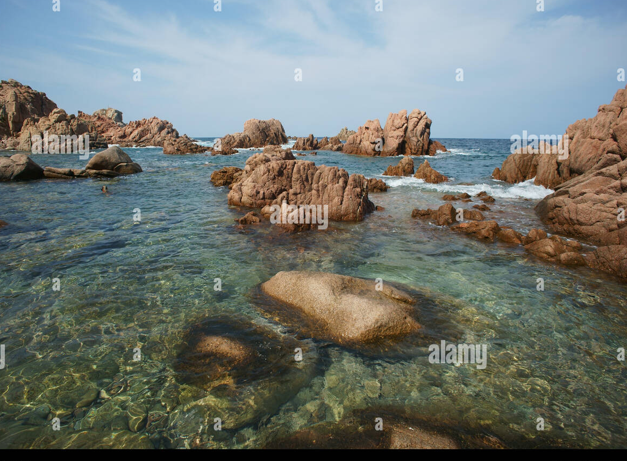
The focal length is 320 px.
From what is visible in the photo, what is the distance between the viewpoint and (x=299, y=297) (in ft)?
26.8

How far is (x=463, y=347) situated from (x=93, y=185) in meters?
32.8

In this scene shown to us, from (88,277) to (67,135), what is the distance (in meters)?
70.2

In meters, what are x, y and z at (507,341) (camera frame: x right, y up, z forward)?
(4.26, -2.47, 7.13)

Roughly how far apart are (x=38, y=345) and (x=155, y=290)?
9.60 feet

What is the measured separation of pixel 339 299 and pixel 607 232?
13545 mm

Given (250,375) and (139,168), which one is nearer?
(250,375)

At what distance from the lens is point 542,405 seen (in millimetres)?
5395

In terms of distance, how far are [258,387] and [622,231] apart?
1562 cm

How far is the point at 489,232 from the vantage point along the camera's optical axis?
14947 mm

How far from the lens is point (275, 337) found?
684 cm

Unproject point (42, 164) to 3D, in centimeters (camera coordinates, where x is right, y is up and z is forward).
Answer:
(-3786, 927, 4285)

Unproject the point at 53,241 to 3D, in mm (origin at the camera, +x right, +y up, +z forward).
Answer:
(-10801, -460, 12651)

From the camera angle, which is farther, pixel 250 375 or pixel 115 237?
pixel 115 237

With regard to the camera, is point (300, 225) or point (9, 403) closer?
point (9, 403)

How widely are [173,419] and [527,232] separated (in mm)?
17222

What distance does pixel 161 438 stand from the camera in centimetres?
441

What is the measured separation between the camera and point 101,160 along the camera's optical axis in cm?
3416

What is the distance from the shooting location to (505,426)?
16.1 feet

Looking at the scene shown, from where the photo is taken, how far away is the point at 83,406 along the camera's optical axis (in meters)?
4.89

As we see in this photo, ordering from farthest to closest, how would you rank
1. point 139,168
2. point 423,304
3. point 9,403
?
point 139,168, point 423,304, point 9,403

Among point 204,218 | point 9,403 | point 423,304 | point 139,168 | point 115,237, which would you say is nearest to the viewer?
point 9,403
